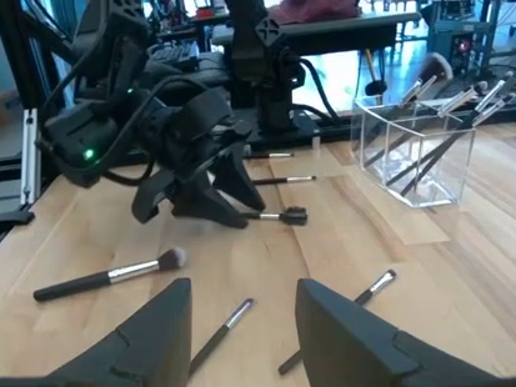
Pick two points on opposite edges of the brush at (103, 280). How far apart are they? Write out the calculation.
Real size: about 13.6 cm
Opposite edges: (39, 300), (186, 255)
Size in the image = sqrt((186 - 39)^2 + (300 - 255)^2) = 154 px
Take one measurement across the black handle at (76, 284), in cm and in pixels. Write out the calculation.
Real size: about 6.6 cm
Opposite edges: (34, 296), (107, 277)
Size in the image = sqrt((107 - 34)^2 + (296 - 277)^2) = 75 px
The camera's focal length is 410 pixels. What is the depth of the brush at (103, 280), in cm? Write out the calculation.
Depth = focal length * real size / size in the image = 410 * 13.6 / 154 = 36.2 cm
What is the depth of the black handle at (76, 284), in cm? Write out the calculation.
Depth = focal length * real size / size in the image = 410 * 6.6 / 75 = 36.1 cm
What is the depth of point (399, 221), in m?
0.404
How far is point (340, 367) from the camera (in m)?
0.079
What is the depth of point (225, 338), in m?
0.294
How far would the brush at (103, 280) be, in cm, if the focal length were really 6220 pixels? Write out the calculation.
Depth = focal length * real size / size in the image = 6220 * 13.6 / 154 = 549.3 cm
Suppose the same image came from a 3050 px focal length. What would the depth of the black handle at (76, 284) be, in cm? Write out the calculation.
Depth = focal length * real size / size in the image = 3050 * 6.6 / 75 = 268.4 cm
